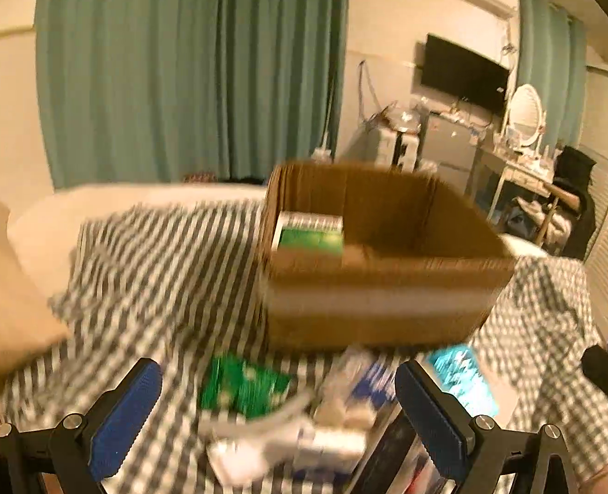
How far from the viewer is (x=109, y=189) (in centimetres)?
62.3

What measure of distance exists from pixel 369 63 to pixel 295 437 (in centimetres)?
218.0

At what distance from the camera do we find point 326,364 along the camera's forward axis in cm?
29.1

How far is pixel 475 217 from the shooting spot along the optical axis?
1.082ft

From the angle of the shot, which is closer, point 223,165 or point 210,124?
point 210,124

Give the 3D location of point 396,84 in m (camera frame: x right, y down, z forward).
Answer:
(0.689, -1.193, 1.752)

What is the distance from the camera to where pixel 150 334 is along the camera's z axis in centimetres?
24.8

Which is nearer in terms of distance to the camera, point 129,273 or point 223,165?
point 129,273

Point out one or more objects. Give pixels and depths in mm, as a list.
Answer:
- brown cardboard box (381, 306): 246 mm
- turquoise case (464, 380): 247 mm
- green packet (243, 387): 245 mm

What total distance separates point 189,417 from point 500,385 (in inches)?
13.70

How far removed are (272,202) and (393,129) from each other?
5.167 feet

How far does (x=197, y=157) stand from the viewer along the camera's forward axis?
1.88 metres

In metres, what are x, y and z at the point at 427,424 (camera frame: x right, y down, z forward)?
(0.043, 0.057, 0.075)

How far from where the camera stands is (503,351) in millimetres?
323

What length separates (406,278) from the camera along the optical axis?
229mm

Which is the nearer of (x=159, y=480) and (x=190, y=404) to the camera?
(x=159, y=480)

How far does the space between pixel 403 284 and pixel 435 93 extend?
6.860ft

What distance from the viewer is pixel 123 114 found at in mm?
927
